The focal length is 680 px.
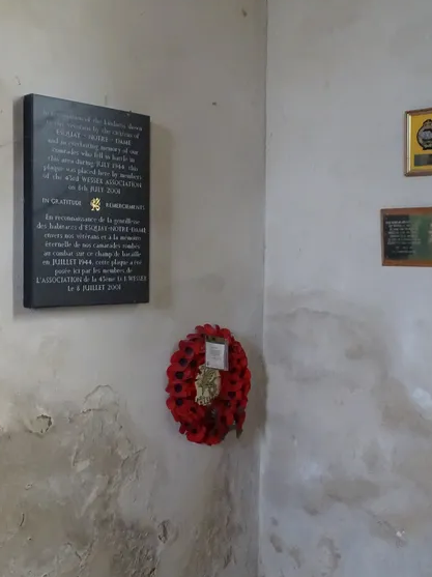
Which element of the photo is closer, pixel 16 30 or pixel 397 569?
pixel 16 30

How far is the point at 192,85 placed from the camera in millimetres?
2212

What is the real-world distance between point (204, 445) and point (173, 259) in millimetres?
644

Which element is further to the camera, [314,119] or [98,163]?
[314,119]

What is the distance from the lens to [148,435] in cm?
212

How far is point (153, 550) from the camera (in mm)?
2152

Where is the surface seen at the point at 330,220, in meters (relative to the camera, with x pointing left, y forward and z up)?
(-0.38, 2.31, 0.23)

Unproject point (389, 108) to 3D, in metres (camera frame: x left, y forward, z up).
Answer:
(-0.54, 2.16, 0.56)

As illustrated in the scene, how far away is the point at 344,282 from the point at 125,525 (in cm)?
104

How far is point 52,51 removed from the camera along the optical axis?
180 centimetres

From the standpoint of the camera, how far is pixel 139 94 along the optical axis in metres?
2.05

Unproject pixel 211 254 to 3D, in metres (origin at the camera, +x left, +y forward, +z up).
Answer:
(0.02, 2.30, 0.12)

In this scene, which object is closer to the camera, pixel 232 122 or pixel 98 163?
pixel 98 163

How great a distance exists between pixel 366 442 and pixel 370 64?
1.21 m

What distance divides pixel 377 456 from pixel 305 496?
0.33 metres

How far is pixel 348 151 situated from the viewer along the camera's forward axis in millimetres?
2257

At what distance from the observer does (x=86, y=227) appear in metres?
1.86

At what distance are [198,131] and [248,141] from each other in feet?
0.79

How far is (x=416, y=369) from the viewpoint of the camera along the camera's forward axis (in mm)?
2111

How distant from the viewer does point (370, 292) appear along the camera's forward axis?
7.26ft

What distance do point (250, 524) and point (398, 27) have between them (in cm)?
176
